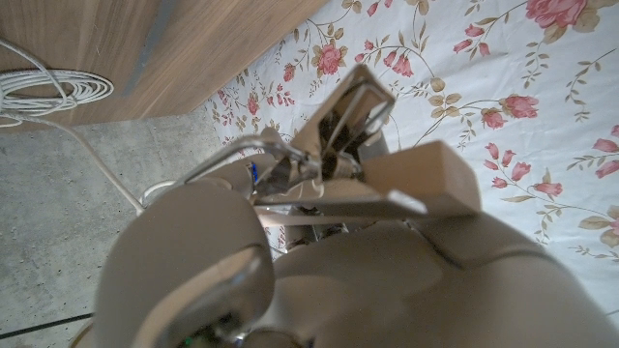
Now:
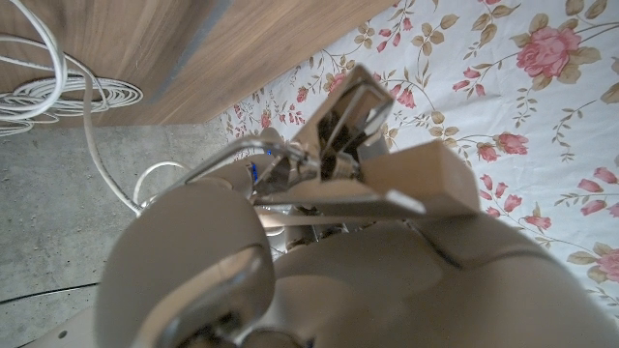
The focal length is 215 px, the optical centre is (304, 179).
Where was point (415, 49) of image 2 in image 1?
[410, 9]
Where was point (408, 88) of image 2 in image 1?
[404, 54]
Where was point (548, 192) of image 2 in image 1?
[560, 156]
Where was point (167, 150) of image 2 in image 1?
[152, 145]
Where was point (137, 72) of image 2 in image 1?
[101, 60]
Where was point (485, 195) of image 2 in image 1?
[490, 165]
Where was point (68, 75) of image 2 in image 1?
[18, 69]
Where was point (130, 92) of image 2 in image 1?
[97, 84]
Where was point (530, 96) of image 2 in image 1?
[541, 50]
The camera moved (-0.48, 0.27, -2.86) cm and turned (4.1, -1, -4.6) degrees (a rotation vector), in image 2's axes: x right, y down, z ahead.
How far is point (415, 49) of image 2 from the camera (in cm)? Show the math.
Match in image 1: (410, 9)
Lens distortion: small, but non-square pixels can throw off triangulation
Depth by eye ≈ 40.0 cm
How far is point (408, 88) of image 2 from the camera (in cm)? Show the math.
Match in image 1: (404, 54)
Lens distortion: small, but non-square pixels can throw off triangulation
Depth by eye ≈ 42.0 cm
